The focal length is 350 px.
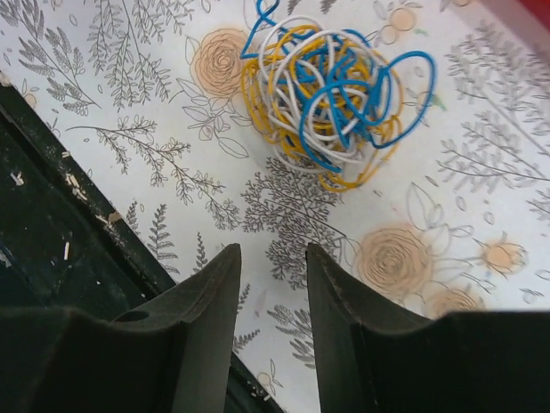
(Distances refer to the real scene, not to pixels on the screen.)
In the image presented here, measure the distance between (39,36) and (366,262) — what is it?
25.1 cm

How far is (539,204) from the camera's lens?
0.17 m

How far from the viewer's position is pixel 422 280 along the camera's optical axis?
187 millimetres

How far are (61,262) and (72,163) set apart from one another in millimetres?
68

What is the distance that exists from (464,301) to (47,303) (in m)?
0.27

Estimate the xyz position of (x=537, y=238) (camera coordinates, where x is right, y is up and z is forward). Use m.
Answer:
(0.133, -0.016, 0.174)

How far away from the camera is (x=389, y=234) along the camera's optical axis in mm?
189

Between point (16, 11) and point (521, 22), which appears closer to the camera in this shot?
point (521, 22)

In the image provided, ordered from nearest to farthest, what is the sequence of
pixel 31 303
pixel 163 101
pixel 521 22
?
pixel 521 22
pixel 163 101
pixel 31 303

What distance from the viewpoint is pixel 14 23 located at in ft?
0.75

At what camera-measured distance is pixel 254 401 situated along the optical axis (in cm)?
21.8

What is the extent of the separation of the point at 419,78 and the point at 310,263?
0.12 metres

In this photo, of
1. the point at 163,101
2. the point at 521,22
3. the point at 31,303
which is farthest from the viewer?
the point at 31,303

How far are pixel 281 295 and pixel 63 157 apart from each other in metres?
0.17

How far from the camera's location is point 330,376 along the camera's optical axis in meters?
0.09

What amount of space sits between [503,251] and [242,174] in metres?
0.14

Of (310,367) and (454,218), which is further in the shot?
(310,367)

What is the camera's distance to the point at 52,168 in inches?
9.47

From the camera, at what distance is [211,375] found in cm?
8.7

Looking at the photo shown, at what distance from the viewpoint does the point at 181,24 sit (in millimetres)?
206

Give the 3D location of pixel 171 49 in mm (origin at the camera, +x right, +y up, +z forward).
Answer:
(-62, 94, 208)

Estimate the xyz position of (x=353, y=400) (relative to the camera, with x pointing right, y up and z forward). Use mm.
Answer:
(15, -38, 67)
